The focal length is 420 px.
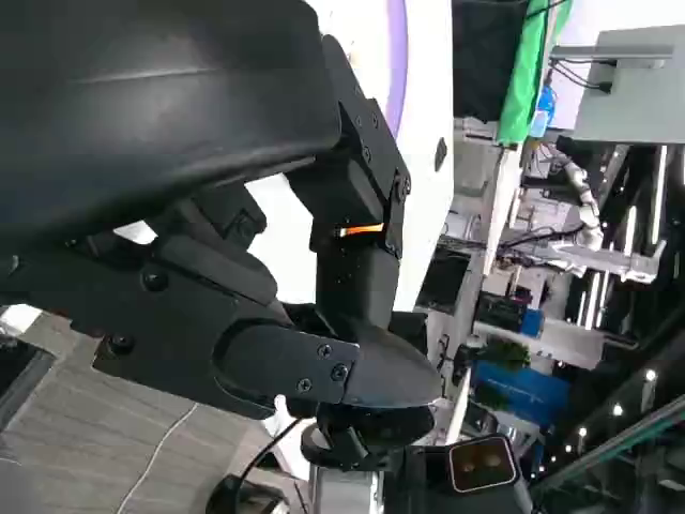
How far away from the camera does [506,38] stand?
826mm

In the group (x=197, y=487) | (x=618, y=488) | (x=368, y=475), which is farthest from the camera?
(x=618, y=488)

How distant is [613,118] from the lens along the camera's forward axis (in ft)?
4.15

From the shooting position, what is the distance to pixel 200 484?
1620mm

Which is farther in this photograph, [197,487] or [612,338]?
[612,338]

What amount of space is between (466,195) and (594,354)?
397.5cm

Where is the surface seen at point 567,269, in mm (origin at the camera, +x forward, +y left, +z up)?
(2305, -1206, -60)

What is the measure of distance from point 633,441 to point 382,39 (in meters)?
4.29

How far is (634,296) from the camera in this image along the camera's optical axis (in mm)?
4347

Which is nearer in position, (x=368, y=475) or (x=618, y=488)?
(x=368, y=475)

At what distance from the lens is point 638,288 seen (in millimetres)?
4294

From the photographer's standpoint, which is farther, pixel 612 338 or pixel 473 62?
pixel 612 338

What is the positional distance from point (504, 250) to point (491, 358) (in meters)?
2.82

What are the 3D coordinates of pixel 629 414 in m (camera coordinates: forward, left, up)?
(3.850, -2.603, -1.453)

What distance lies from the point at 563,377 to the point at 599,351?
0.47 m

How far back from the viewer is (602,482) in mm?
3855

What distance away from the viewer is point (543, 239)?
2.24 m

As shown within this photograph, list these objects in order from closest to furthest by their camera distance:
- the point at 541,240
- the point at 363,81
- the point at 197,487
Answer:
the point at 363,81 < the point at 197,487 < the point at 541,240

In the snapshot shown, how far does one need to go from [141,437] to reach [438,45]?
1.35m

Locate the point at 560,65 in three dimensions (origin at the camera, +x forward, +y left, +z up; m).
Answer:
(1.407, -0.715, 0.652)

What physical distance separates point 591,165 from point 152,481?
2.59 m

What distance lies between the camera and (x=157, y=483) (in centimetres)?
139.4

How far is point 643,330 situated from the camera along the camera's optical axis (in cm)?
422.5
